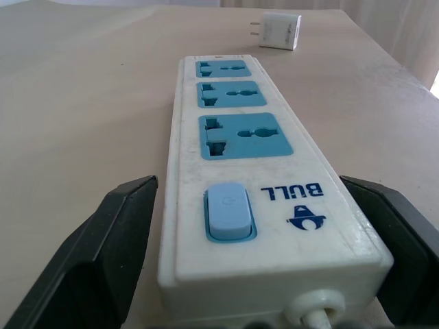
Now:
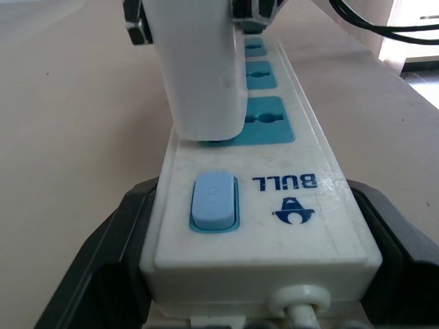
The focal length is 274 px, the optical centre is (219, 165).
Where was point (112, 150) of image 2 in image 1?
hidden
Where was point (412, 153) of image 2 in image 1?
out of view
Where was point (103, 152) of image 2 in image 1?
hidden
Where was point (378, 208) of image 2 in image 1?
on the gripper
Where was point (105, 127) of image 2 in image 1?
hidden
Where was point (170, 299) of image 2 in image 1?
on the gripper
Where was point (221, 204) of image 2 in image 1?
moved
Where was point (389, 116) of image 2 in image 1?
out of view
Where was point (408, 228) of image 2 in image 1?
on the gripper
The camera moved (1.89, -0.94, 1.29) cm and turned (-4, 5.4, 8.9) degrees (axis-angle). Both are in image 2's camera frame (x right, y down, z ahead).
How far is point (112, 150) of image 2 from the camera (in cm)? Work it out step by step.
Same point in image 1: hidden, so can't triangulate
Estimated depth ≈ 15.1 cm
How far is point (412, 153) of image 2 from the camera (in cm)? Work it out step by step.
Same point in image 1: out of view, so can't triangulate
Estimated depth ≈ 13.3 cm
